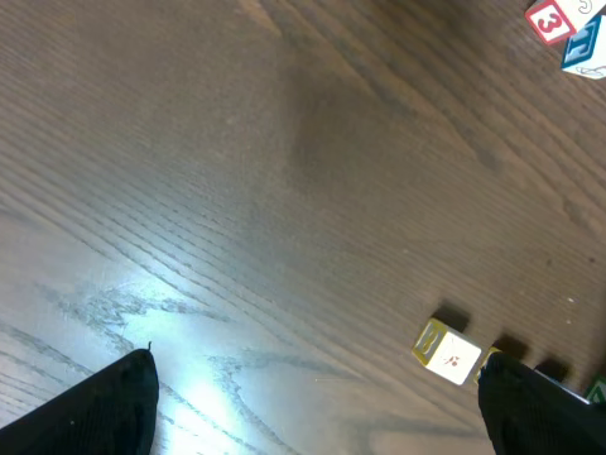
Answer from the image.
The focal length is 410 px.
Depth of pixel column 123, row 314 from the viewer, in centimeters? Its depth is about 27.7 cm.
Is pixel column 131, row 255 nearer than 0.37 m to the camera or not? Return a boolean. True
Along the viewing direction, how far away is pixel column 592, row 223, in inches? It's 12.1 in away.
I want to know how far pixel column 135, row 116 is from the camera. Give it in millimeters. Approximately 264 mm.
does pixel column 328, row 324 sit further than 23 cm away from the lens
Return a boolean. True
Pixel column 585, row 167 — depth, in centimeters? 30.2 cm from the camera.
